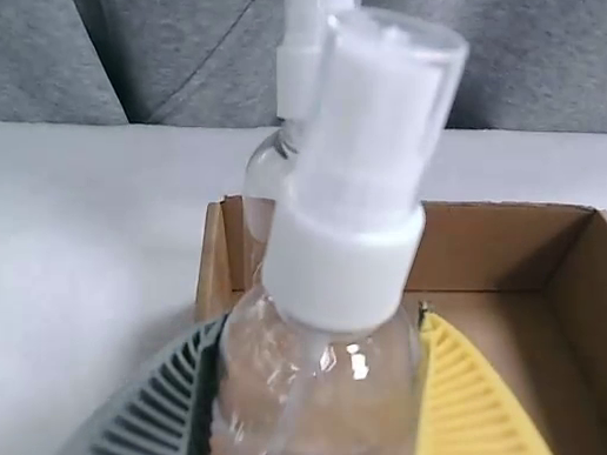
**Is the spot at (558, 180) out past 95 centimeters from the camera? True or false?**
False.

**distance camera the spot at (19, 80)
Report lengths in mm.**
Maybe 406 millimeters.

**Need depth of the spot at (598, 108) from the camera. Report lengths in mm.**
It's about 446 millimeters away.

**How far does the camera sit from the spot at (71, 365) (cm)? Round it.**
I'd estimate 26 centimeters.

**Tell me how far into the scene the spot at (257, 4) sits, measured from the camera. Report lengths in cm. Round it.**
37 centimeters or so.

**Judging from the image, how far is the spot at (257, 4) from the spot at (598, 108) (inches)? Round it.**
I'd say 11 inches.

